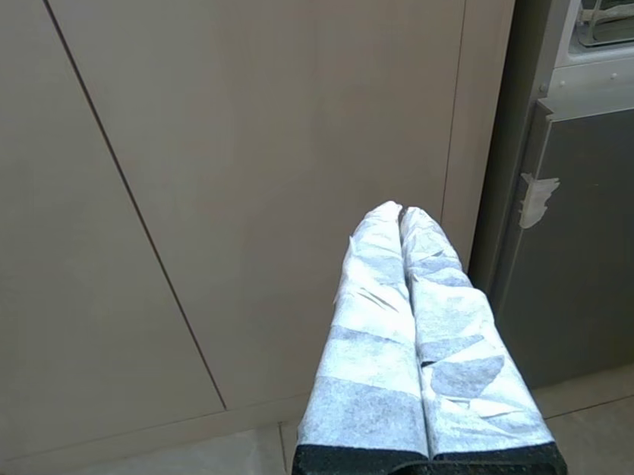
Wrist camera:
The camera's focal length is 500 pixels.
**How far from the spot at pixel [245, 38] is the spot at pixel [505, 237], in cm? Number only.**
51.7

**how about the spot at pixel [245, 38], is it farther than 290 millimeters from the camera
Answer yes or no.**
yes

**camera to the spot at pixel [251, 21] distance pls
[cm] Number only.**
54.6

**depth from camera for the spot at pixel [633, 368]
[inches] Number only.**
47.6

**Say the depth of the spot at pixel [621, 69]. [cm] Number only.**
66.8

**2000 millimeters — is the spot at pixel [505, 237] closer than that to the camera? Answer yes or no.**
yes

